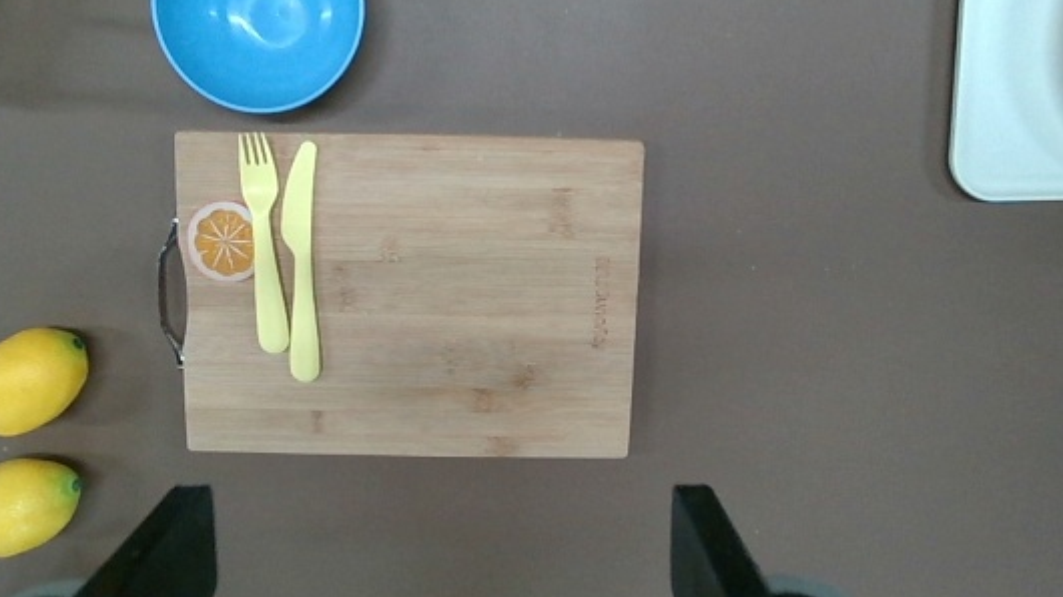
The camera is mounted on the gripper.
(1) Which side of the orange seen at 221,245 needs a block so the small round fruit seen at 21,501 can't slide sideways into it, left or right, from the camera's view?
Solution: left
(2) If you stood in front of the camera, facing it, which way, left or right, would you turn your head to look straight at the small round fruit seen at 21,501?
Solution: right
